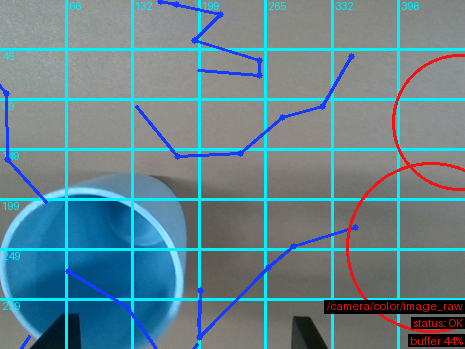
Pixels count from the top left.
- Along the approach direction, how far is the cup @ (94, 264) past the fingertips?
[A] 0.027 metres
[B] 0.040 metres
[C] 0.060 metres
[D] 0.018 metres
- C
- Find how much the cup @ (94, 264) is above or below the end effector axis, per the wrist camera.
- Up 0.009 metres.
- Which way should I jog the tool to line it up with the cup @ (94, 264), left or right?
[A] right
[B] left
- B
